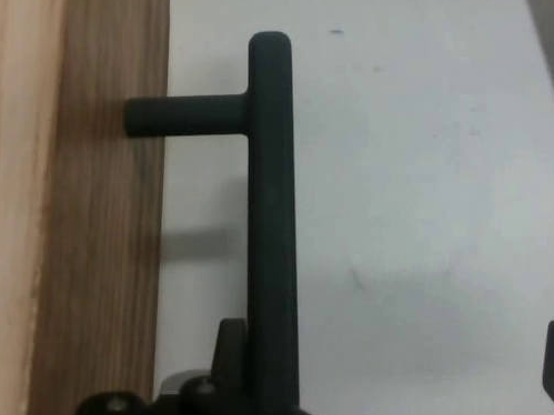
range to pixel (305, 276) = 26.6 cm.
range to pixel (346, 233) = 27.0 cm.
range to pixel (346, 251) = 26.8 cm.
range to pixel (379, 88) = 29.1 cm.
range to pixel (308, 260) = 26.8 cm.
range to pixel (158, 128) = 20.5 cm.
